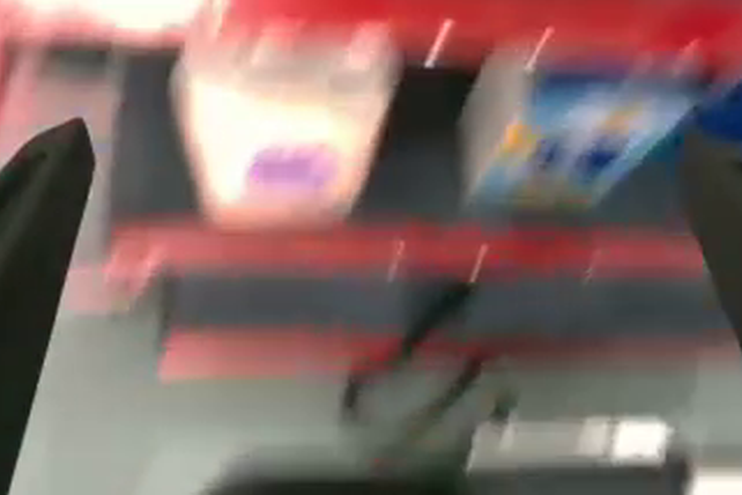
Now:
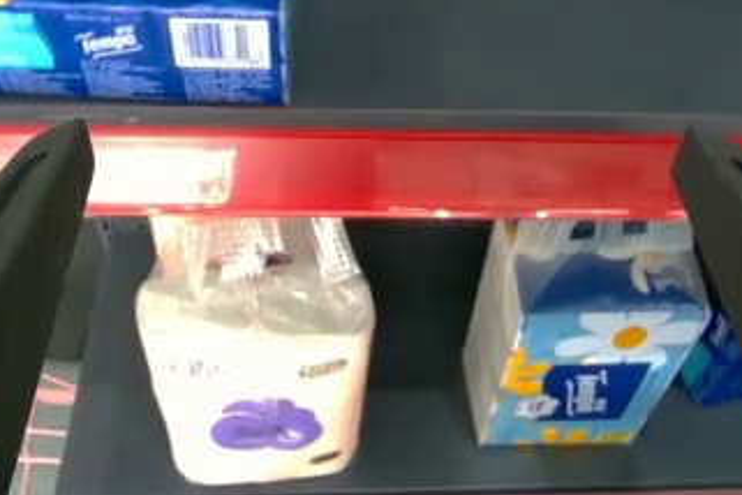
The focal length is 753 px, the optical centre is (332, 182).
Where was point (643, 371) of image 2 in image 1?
[622, 145]
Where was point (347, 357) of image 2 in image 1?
[361, 122]
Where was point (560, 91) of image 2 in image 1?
out of view
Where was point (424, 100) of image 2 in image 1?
out of view
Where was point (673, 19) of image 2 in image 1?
out of view
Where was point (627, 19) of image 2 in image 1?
out of view
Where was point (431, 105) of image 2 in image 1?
out of view
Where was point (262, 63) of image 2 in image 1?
out of view
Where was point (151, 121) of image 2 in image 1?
out of view
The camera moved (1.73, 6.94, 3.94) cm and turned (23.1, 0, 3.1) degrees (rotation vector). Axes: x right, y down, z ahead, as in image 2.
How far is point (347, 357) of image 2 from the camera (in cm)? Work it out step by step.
Same point in image 1: (361, 122)
Lens distortion: small
With the camera's turn undone = (361, 122) rotated by (-23.1, 0, -3.1) degrees = (368, 433)
Shift in y = 433 − 357 = 76 px
Pixels from centre = 433 − 182 = 251 px
Depth = (focal length × move down − pixels from centre × move ahead) / shift = (753 × 6.94 − 251 × 3.94) / 76 = (5225.82 − 988.94) / 76 = 4236.88 / 76 = 55.7 cm
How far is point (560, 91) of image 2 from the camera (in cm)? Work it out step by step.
Same point in image 1: out of view, so can't triangulate
Depth ≈ 35.9 cm
